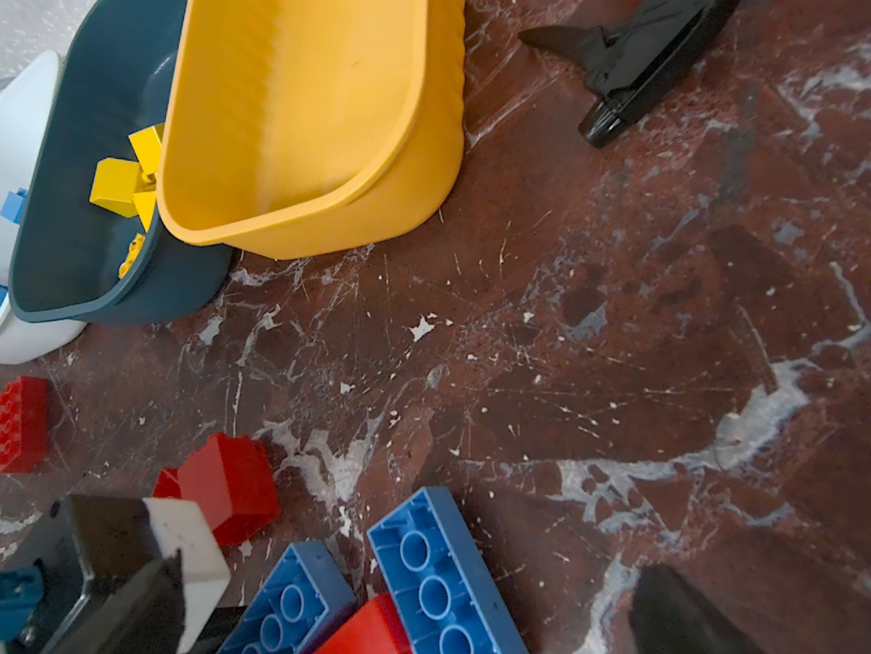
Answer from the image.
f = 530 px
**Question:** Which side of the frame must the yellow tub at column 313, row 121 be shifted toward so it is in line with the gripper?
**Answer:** right

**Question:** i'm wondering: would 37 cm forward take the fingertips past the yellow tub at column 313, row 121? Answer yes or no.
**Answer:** yes

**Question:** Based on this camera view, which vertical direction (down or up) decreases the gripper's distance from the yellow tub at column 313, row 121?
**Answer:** up

